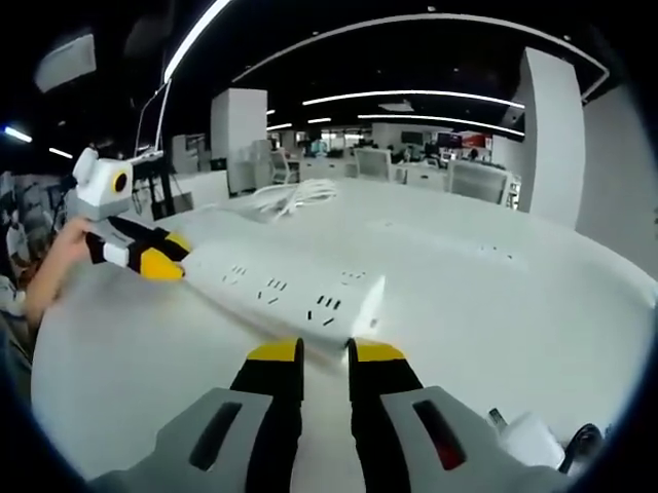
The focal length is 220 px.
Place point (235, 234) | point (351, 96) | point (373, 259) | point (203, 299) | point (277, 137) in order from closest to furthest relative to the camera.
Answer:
point (203, 299)
point (373, 259)
point (235, 234)
point (351, 96)
point (277, 137)

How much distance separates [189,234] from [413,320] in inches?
15.38

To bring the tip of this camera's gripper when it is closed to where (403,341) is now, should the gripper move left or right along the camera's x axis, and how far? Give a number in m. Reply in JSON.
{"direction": "right", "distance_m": 0.045}

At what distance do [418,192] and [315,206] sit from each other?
42.2 cm

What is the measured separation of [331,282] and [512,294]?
214 millimetres

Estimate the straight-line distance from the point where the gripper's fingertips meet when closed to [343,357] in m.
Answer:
0.018

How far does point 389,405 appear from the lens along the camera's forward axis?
54mm

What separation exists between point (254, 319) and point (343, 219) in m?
0.286

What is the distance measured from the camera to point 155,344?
124mm

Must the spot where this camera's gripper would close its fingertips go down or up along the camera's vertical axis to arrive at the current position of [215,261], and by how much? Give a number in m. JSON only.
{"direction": "up", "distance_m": 0.040}

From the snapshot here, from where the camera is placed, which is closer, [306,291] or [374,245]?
[306,291]

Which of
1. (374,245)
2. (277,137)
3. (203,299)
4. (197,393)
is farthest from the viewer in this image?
(277,137)

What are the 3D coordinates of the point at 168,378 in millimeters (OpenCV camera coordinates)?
(-111, 92, 100)

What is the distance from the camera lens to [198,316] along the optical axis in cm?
16.5

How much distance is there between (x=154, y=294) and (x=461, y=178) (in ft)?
4.967

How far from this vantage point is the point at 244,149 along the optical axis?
4.154 m

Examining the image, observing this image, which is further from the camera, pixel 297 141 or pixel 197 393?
pixel 297 141

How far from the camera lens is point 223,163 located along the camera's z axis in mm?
4145

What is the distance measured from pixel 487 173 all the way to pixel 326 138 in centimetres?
463.5

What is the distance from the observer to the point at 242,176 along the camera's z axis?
4.289 metres

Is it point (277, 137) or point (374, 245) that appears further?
point (277, 137)

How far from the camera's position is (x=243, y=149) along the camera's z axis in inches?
163.15

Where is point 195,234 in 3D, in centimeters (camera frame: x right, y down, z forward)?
(-24.5, -2.2, 35.2)

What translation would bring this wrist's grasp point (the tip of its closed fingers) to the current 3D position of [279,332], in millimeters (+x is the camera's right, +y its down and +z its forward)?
(-47, 9, 23)

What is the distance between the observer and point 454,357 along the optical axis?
124 mm

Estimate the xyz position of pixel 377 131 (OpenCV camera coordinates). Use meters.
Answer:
(1.206, -2.763, 4.649)

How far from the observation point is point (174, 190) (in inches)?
62.27
